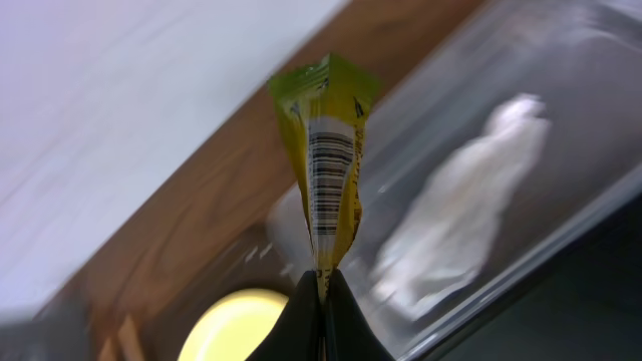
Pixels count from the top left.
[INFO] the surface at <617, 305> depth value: 21.8 centimeters.
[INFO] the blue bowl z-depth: Not in the image.
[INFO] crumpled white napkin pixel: <461, 210>
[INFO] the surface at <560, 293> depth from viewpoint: 23.2 centimeters.
